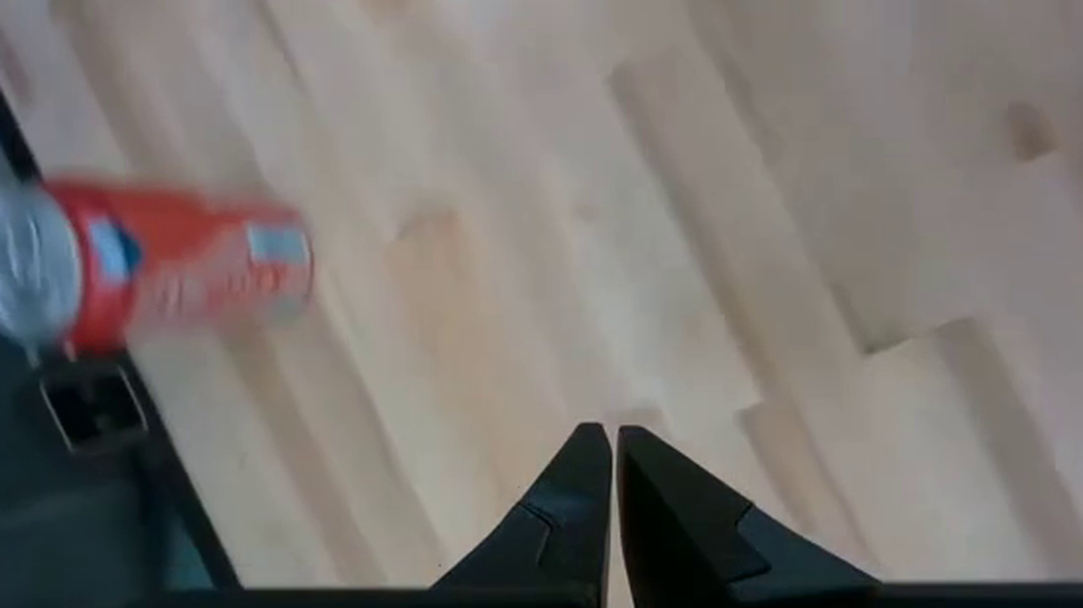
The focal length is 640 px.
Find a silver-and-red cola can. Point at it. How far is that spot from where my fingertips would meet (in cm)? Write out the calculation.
Where the fingertips would meet: at (625, 458), depth ≈ 10.9 cm
Silver-and-red cola can: at (109, 264), depth ≈ 22.3 cm
Forward = object depth − fingertip depth = 22.3 − 10.9 = 11.4 cm
Right of the fingertips ≈ -17.0 cm
Down from the fingertips ≈ -4.8 cm
Straight-line distance = √(forward² + right² + down²) = √(11.4² + (-17.0)² + (-4.8)²) = 21.0 cm
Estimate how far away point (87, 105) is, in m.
0.36
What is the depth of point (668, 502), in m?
0.08
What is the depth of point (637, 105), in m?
0.27
